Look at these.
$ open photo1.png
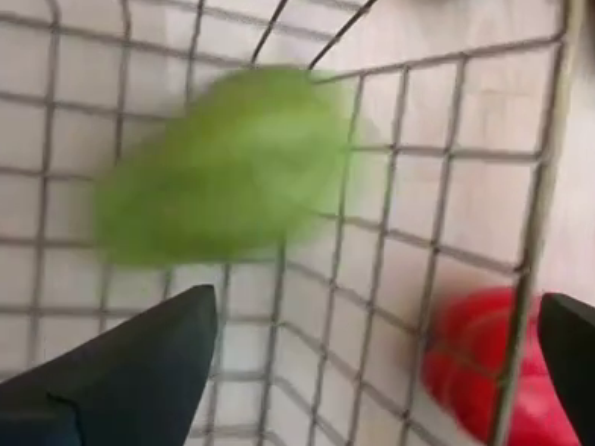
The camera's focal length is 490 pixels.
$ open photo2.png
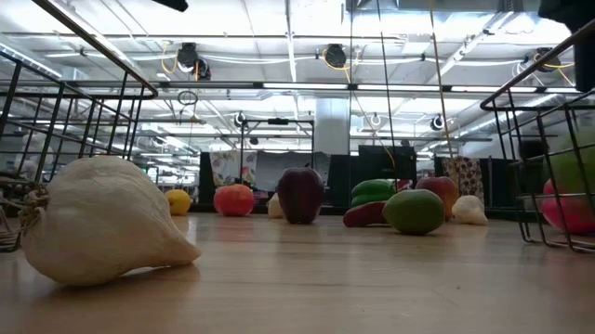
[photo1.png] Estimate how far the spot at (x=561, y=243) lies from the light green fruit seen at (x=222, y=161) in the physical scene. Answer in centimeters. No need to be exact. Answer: 21 cm
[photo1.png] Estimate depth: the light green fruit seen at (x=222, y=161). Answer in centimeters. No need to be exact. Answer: 17 cm
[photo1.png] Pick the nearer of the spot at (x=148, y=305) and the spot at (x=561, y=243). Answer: the spot at (x=148, y=305)
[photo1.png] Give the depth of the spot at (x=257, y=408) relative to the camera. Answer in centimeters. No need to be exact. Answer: 24 cm
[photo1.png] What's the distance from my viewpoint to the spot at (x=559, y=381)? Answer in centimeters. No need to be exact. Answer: 10 cm
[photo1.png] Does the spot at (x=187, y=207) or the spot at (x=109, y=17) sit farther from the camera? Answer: the spot at (x=109, y=17)
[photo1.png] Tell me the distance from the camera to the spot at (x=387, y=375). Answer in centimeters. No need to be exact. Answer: 25 cm
